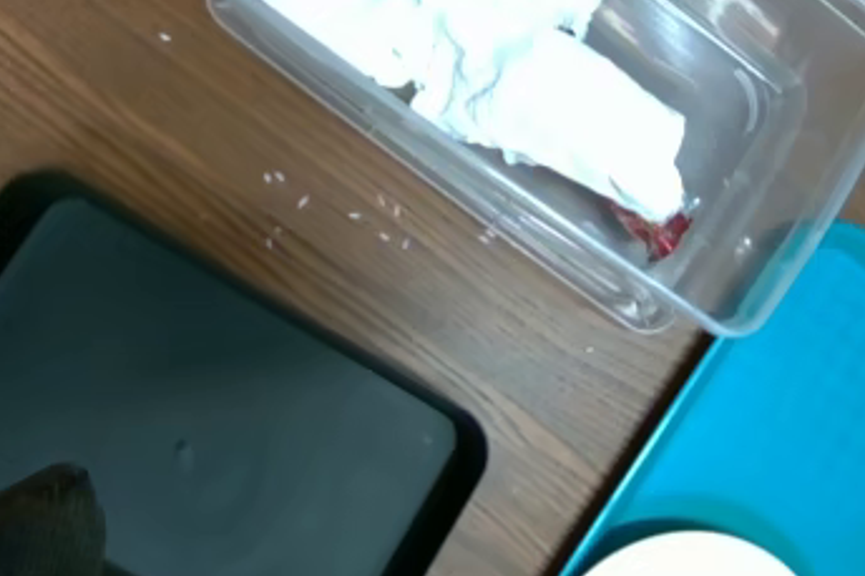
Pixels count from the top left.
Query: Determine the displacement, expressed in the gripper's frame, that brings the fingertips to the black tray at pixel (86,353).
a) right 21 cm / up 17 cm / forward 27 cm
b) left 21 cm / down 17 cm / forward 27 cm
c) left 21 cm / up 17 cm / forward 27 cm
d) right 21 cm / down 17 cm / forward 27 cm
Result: b
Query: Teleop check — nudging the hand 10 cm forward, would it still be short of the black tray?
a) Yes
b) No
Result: a
